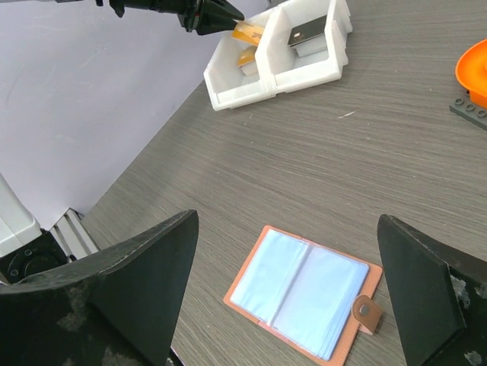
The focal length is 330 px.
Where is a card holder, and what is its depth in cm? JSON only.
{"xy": [290, 266], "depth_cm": 36.2}
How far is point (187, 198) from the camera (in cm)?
53.2
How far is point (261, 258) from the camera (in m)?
0.389
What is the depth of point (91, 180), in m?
0.719
